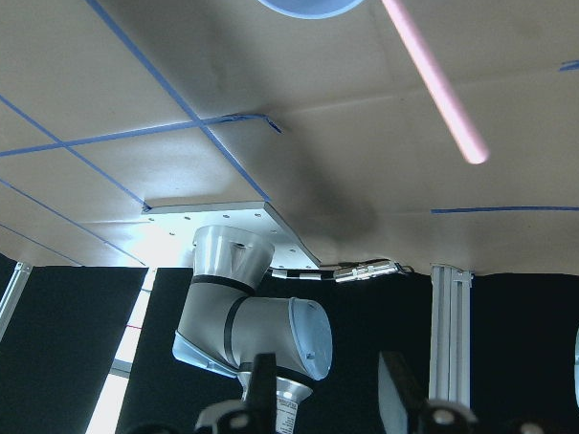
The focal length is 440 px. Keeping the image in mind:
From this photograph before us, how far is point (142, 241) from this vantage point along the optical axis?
0.951m

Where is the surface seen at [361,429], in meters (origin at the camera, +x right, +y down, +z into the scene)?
(0.132, 0.391, 0.810)

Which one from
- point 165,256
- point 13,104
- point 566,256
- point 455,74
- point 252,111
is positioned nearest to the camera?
point 455,74

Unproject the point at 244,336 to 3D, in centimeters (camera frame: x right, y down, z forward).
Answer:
(-6.8, 18.1, 66.7)

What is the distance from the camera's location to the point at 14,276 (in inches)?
50.59

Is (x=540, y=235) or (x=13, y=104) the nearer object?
(x=13, y=104)

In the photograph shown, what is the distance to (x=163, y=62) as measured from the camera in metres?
0.450

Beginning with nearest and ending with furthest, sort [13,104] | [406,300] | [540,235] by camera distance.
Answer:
[13,104], [540,235], [406,300]

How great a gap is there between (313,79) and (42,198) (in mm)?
637

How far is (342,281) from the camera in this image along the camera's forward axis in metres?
0.857

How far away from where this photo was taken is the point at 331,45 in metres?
0.393

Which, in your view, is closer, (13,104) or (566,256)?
(13,104)

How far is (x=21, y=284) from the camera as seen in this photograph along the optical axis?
4.229 ft

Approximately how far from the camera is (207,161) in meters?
0.607

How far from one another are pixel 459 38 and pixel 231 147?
0.305 metres

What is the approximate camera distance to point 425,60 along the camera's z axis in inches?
7.63

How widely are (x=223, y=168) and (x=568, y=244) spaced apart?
51.0 centimetres

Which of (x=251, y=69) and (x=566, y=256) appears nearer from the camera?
(x=251, y=69)

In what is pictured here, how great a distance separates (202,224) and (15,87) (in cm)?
34.8

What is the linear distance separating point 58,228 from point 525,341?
0.977m

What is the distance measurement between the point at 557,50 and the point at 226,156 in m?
0.386

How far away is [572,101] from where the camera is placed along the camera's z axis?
0.398 metres

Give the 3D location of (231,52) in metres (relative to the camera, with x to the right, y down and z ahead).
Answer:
(-0.055, -0.157, 0.421)
